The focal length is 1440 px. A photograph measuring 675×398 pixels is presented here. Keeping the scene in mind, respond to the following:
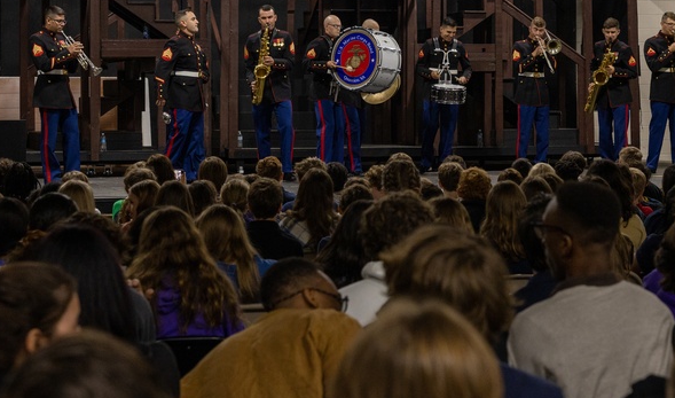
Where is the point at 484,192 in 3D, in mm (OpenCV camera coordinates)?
(718, -34, 7031)

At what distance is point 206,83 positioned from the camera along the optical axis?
13.7 meters

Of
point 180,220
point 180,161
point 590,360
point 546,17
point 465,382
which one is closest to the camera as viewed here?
point 465,382

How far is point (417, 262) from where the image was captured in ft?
8.84

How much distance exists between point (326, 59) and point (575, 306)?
1077 centimetres

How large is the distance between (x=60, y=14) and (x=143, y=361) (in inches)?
439

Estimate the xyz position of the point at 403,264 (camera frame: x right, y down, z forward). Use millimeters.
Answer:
(127, 125, 2740)

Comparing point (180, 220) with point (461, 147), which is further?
point (461, 147)

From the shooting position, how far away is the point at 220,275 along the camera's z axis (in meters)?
4.27

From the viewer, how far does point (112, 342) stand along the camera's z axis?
5.58 feet

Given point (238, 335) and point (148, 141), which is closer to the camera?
point (238, 335)

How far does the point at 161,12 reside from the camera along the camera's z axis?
16296mm

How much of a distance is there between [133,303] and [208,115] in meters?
11.1

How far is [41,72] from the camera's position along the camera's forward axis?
12.6 metres

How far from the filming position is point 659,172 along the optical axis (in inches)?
613

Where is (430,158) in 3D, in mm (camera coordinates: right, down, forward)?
(968, -418, 15003)

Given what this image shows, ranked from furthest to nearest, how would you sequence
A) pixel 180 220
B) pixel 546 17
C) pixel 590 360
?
pixel 546 17
pixel 180 220
pixel 590 360

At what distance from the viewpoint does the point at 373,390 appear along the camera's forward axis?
1689mm

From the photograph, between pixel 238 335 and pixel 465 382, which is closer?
pixel 465 382

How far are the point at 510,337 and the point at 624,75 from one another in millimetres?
11552

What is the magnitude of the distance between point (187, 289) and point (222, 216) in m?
0.70

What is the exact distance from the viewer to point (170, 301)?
4.26 metres

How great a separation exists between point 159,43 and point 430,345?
13002mm
